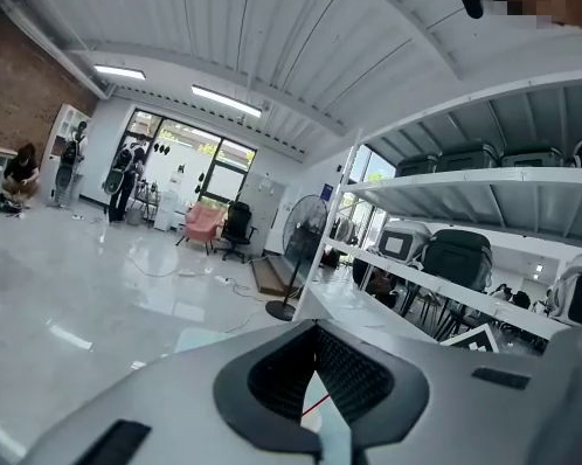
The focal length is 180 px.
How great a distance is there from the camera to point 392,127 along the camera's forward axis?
3.032ft

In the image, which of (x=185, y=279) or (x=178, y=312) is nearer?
(x=178, y=312)

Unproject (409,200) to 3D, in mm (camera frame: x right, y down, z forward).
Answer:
(745, -205, 957)

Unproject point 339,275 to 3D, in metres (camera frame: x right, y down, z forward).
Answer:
(1.208, 1.085, 4.260)

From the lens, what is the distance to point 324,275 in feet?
13.05

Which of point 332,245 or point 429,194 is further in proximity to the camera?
point 332,245

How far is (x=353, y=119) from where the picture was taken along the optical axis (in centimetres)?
236.3

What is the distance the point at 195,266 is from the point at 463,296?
2.90 m

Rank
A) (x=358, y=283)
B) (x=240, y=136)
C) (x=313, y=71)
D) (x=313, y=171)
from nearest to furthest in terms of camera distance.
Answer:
(x=313, y=71) → (x=358, y=283) → (x=240, y=136) → (x=313, y=171)

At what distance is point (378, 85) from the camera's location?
153.5cm

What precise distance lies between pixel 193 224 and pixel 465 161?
3714 mm

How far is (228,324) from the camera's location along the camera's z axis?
1.56 m

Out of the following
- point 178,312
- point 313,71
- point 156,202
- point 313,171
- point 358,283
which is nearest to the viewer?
point 178,312

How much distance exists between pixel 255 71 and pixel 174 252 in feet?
9.83

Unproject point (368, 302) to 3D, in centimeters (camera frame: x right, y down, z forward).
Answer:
(61.4, 56.6, 127.7)

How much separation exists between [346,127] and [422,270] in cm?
277.9

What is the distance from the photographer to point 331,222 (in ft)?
4.41

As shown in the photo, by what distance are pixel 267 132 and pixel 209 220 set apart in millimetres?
2419

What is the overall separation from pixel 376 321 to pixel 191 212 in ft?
11.53

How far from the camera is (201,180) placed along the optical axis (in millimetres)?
3964

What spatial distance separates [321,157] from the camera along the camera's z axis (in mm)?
3528

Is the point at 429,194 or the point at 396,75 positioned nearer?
the point at 429,194

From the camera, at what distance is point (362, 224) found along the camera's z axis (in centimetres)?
471.7
